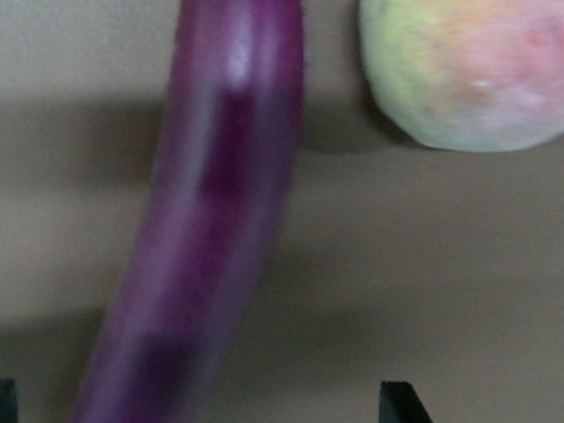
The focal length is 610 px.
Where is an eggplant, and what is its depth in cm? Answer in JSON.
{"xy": [228, 144], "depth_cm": 16.6}
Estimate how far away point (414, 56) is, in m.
0.165
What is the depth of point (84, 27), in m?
0.186
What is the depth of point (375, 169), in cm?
21.4
